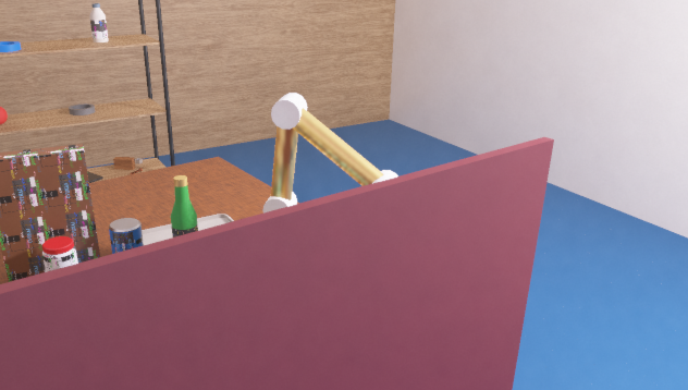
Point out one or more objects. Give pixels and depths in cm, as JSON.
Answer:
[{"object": "box", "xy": [40, 205], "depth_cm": 132.5}]

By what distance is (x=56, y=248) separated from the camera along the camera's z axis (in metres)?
1.291

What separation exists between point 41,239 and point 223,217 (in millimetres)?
503

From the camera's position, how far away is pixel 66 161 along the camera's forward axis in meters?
1.315

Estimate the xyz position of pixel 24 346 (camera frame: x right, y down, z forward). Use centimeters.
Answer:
(-33.9, 16.1, 62.6)

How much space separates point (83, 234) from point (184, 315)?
0.766 m

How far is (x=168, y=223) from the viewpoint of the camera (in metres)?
1.676

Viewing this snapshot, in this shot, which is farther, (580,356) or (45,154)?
(580,356)

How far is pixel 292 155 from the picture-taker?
1408mm

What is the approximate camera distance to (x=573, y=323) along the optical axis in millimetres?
2699

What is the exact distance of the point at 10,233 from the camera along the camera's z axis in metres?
1.319

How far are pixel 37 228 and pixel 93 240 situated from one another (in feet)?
0.405

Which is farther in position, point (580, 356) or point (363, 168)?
point (580, 356)

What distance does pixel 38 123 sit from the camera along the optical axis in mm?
2337

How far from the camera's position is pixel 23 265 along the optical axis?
135.5 cm

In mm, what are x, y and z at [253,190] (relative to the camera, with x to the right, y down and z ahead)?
(-288, -15, 1921)

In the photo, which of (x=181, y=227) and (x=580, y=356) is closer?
(x=181, y=227)

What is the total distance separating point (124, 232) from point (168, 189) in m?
0.542
